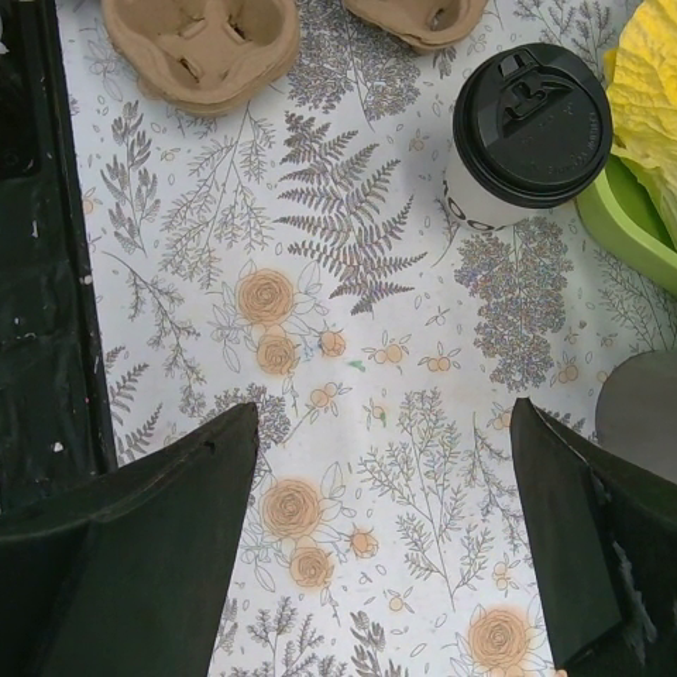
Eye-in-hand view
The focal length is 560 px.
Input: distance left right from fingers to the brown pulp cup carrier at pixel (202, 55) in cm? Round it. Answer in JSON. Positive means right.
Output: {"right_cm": -13}
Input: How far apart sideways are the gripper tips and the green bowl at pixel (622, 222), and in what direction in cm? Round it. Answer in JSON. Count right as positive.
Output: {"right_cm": 14}
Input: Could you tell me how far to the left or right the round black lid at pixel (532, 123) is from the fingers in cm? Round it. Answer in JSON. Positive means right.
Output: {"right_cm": 8}
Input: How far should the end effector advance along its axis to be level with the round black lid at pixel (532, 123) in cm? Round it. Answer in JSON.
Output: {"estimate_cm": 20}
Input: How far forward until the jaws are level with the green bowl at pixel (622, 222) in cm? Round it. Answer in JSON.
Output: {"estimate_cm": 19}
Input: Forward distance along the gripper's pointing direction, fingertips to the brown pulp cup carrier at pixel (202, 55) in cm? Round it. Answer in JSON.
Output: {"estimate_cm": 31}
